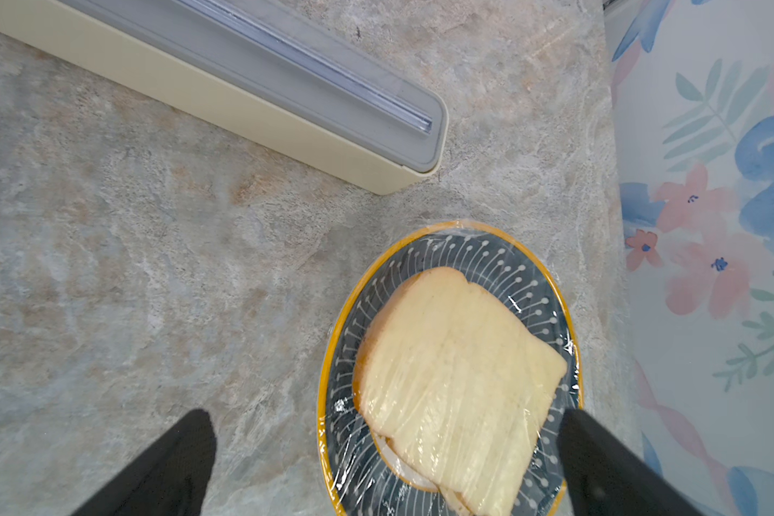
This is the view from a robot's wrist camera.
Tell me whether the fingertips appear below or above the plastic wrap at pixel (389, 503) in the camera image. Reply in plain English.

The fingertips appear above the plastic wrap at pixel (389, 503) in the camera image.

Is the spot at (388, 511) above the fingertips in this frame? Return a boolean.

False.

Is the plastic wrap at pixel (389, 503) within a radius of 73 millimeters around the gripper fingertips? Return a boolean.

false

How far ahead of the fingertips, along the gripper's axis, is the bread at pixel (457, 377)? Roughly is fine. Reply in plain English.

Projected onto the approach axis, the distance from the fingertips to the bread at pixel (457, 377) comes to 112 millimeters.

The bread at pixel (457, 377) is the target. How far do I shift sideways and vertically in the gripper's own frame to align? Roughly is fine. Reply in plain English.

The alignment correction needed for the bread at pixel (457, 377) in the gripper's frame is 41 millimeters right and 109 millimeters down.

